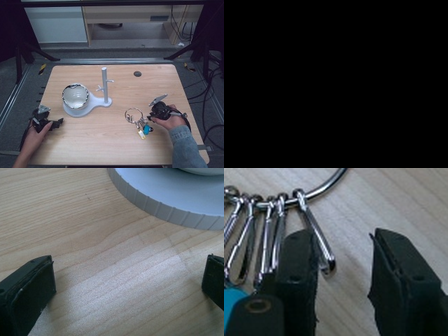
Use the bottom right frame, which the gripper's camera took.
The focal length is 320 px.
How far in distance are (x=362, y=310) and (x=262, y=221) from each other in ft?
0.186

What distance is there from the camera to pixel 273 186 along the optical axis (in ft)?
0.451

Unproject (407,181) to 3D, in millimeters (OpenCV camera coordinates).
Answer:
(32, -31, 143)

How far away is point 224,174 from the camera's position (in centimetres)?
13.7

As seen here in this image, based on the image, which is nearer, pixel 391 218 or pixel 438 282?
pixel 438 282

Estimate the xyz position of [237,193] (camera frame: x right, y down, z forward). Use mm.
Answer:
(-43, -25, 134)

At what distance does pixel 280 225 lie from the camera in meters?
0.134

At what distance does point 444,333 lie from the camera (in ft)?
0.225

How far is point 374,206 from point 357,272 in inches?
1.17

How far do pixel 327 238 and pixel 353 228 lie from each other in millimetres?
12

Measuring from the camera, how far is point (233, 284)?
12.9cm

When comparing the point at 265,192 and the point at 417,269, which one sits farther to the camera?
the point at 265,192

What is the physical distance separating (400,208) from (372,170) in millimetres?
21

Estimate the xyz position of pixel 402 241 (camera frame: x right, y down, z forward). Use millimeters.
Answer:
(19, -3, 95)

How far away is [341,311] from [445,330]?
0.067 m

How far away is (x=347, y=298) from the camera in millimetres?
133

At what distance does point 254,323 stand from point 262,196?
0.272ft

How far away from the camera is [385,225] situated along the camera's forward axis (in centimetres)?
13.9

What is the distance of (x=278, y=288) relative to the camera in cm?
7.6

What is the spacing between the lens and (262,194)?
5.38 inches

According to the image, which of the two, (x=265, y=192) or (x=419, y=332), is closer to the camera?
(x=419, y=332)
